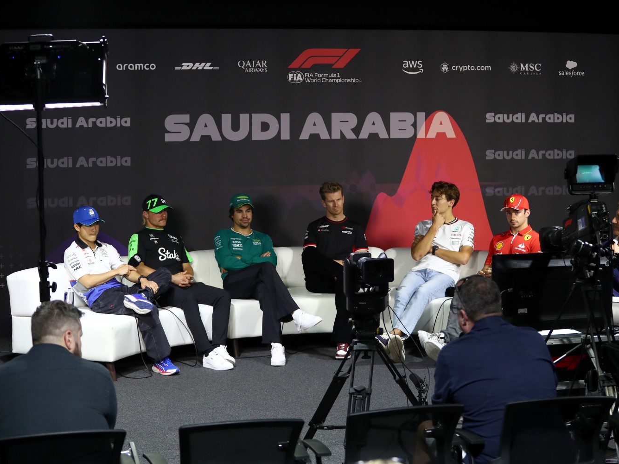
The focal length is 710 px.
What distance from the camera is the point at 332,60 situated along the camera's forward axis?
21.2ft

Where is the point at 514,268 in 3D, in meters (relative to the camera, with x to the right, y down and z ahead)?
(0.99, 0.17, 3.42)

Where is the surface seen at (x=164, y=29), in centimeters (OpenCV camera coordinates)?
(-127, -178, 627)

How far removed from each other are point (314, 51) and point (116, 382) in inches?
135

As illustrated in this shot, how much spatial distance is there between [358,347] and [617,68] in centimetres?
503

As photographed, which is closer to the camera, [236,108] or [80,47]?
[80,47]

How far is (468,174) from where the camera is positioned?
21.7ft

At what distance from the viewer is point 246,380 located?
15.3 ft

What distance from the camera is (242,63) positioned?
6.37m

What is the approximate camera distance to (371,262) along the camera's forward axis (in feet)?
10.1

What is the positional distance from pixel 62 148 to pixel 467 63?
12.2ft

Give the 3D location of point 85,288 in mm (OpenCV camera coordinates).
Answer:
(-1588, 401, 5069)

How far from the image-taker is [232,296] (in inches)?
217

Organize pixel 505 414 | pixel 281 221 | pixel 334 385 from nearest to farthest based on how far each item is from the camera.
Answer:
pixel 505 414
pixel 334 385
pixel 281 221

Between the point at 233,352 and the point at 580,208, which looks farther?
the point at 233,352

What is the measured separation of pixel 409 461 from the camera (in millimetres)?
1971

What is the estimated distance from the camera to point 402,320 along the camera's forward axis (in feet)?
17.3

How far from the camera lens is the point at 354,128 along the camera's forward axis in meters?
6.50

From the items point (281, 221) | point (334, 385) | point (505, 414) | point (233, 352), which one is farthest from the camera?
point (281, 221)

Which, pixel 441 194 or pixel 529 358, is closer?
pixel 529 358

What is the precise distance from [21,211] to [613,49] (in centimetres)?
566

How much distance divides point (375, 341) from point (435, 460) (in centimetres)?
119

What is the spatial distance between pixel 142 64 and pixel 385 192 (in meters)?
2.45
